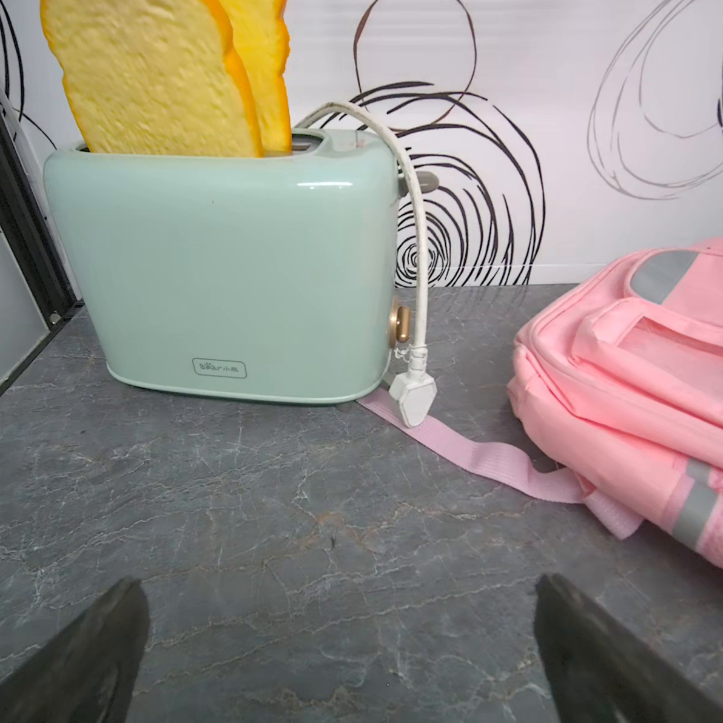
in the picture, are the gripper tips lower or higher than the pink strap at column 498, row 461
Lower.
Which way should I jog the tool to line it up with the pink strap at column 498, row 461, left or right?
Right.
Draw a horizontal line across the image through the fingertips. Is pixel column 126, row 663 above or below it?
Below.
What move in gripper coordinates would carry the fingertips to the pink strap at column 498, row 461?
Right by 10.5 cm, then down by 8.7 cm, then forward by 15.0 cm.
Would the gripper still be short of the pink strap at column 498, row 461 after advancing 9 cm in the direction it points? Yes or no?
Yes.
